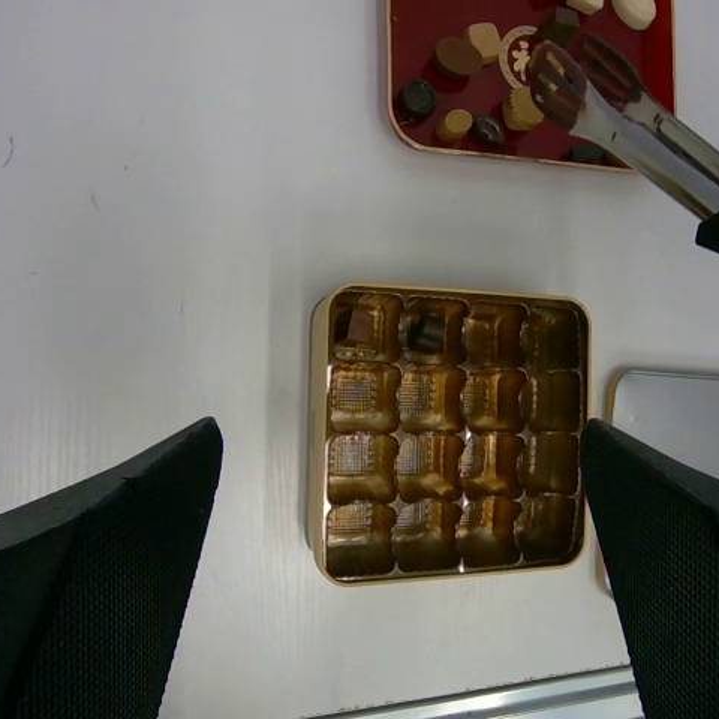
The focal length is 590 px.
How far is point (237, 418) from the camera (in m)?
0.379
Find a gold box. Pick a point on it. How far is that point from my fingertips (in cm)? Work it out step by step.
Where the fingertips would meet: pixel (400, 434), depth ≈ 14.9 cm
Gold box: pixel (319, 450), depth ≈ 35.2 cm
Ahead = object depth - fingertip depth = 35.2 - 14.9 = 20.3 cm
Right of the fingertips ≈ -5.3 cm
Down from the fingertips ≈ 3.4 cm
Distance = √(ahead² + right² + down²) = √(20.3² + (-5.3)² + 3.4²) = 21.3 cm
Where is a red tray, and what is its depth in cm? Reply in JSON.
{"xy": [415, 33], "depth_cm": 41.8}
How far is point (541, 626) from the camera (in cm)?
44.4
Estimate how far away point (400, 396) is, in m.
0.398
